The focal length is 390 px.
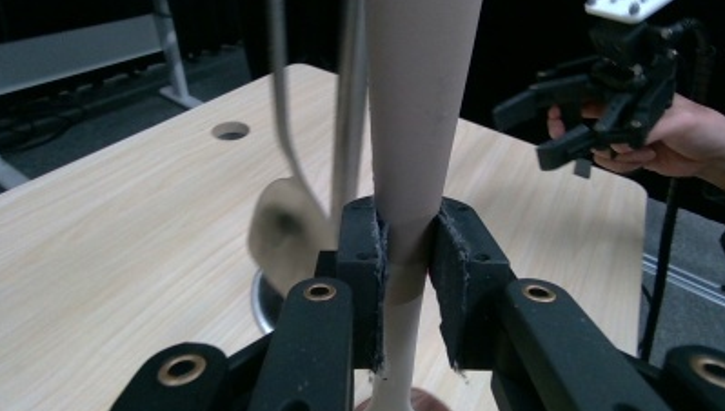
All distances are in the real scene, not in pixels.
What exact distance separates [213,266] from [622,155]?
0.38 meters

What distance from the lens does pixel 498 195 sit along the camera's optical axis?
19.11 inches

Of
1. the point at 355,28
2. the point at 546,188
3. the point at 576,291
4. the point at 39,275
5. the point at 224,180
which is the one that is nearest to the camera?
the point at 355,28

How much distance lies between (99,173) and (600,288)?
1.813 ft

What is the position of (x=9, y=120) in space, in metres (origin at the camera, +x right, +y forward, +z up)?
(-1.442, 1.621, 0.346)

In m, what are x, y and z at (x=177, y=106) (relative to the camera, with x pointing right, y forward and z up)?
(-0.866, 1.845, 0.463)

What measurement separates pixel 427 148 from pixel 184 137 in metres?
0.51

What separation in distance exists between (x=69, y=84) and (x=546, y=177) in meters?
2.11

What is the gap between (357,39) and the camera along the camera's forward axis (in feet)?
0.67

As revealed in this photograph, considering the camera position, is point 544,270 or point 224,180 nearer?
point 544,270

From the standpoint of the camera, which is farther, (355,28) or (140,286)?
(140,286)

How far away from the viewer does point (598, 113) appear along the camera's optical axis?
1.117 feet

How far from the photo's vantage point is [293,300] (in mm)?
67

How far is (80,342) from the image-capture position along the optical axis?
0.976ft

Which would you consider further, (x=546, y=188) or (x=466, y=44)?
(x=546, y=188)

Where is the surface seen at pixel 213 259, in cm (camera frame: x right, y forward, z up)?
(-13.9, 36.9, -5.0)

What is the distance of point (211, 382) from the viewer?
0.178ft

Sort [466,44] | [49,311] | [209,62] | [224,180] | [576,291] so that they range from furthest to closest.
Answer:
[209,62], [224,180], [576,291], [49,311], [466,44]

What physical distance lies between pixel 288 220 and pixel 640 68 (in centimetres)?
29.1

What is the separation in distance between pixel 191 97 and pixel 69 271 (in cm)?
169.6

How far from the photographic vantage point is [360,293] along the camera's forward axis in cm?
7.6

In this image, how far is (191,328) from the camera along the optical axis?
1.034 feet

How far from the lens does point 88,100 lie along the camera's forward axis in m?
1.80
